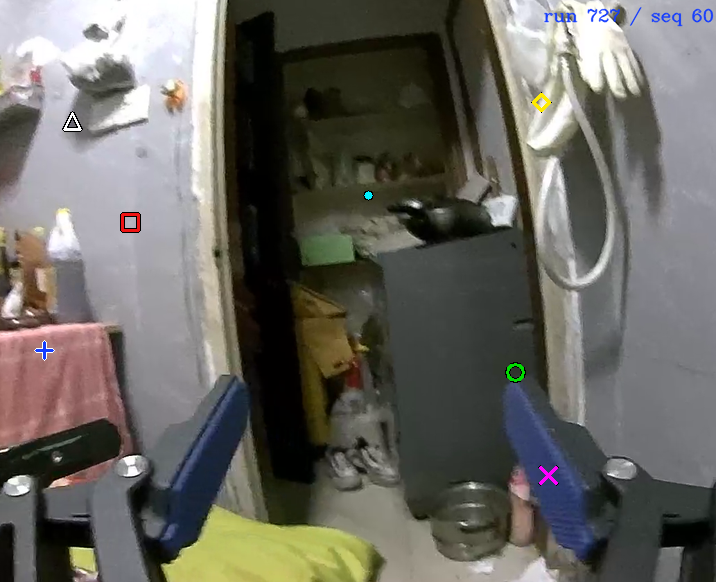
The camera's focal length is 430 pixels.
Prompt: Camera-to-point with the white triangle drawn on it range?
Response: About 0.836 m from the camera.

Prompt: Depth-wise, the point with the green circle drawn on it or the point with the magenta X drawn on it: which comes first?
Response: The closer one is the point with the magenta X drawn on it.

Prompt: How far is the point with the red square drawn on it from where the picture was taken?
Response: Looks like 0.829 m.

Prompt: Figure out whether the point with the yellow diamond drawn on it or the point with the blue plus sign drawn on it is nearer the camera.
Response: Looks like the point with the blue plus sign drawn on it.

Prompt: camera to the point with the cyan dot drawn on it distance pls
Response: The camera is 2.063 m from the point with the cyan dot drawn on it.

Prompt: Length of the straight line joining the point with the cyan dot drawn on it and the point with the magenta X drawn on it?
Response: Roughly 2.040 m in a straight line.

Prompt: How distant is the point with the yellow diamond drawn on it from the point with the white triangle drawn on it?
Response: Close to 1.075 m.

